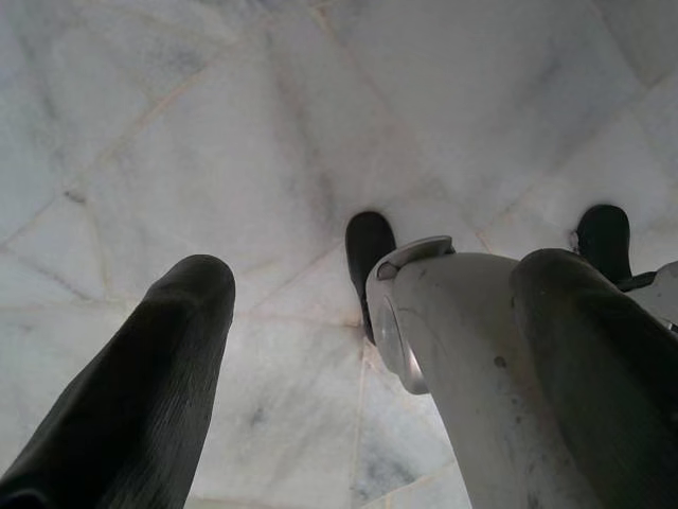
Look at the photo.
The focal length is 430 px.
[request] Judging from the image, how far is the floor at <213, 127> from the surface at <209, 212>?
[reply] 11.4 centimetres
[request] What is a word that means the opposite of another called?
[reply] It is called an antonym.
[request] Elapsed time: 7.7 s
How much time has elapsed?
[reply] The elapsed time is 7.7 s.
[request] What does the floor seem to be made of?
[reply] Marble or similar stone
[request] Between the surface at <217, 316> and the surface at <265, 268>, how far is it?
[reply] 51.9 centimetres
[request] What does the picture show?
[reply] A view down past dark gripper fingers and a pale, scuffed robot part with black rounded ends, over a whitish floor with grey veins.
